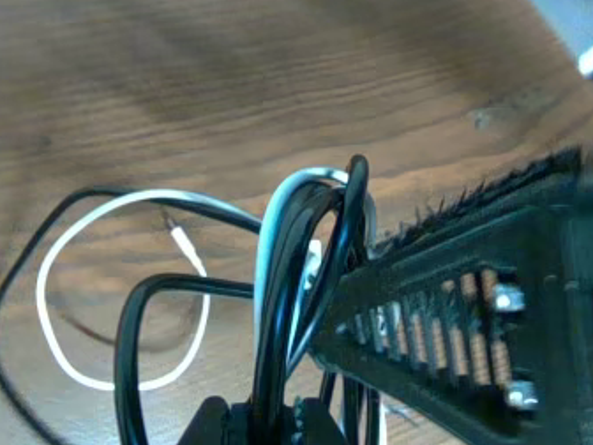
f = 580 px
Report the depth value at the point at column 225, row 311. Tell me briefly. The camera is 335mm from the point at column 225, row 311.
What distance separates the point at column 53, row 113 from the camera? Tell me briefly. Maybe 319mm.
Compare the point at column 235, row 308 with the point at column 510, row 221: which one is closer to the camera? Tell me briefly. Closer: the point at column 510, row 221
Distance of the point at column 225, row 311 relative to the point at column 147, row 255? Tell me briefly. Estimated: 56mm.
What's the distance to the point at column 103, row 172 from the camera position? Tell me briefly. About 323mm from the camera.
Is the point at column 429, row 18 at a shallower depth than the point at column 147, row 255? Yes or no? No.
